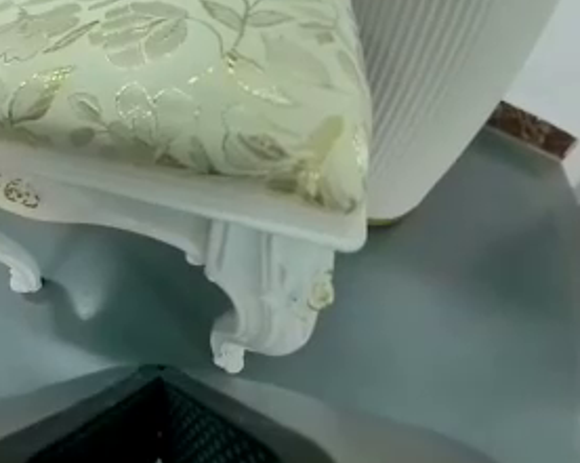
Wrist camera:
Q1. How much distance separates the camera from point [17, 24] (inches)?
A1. 3.1 inches

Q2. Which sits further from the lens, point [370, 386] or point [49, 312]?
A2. point [370, 386]

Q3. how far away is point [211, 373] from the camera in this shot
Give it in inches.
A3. 16.4 inches

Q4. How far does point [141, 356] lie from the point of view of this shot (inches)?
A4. 15.7 inches

